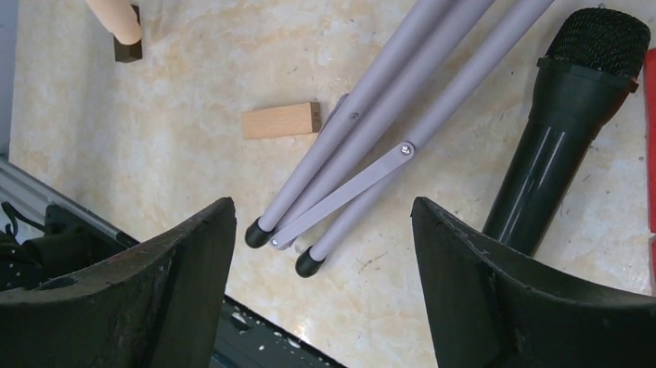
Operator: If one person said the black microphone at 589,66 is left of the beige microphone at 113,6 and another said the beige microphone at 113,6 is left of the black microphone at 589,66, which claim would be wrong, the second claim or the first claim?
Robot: the first claim
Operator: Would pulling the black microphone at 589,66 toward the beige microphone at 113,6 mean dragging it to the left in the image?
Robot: yes
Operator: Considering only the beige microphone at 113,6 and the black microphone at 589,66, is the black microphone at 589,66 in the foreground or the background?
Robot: the foreground
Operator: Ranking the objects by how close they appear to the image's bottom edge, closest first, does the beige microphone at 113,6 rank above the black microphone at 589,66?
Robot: no
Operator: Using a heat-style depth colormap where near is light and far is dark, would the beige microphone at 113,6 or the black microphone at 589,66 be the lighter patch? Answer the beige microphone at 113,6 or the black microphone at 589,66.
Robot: the black microphone
